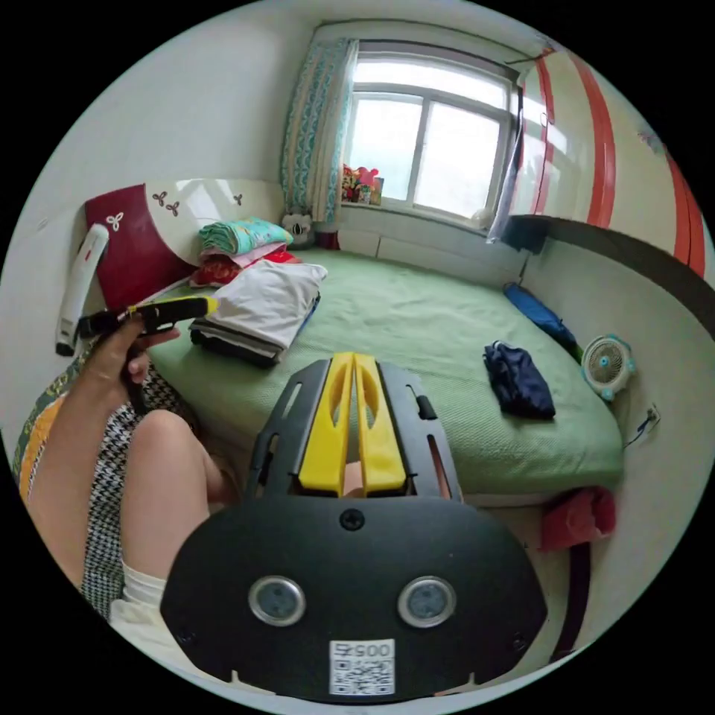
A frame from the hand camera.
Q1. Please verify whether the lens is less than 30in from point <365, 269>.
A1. Nope.

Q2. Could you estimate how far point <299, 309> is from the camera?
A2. Somewhere near 59.1cm.

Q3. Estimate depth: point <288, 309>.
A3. Approximately 56.1cm.

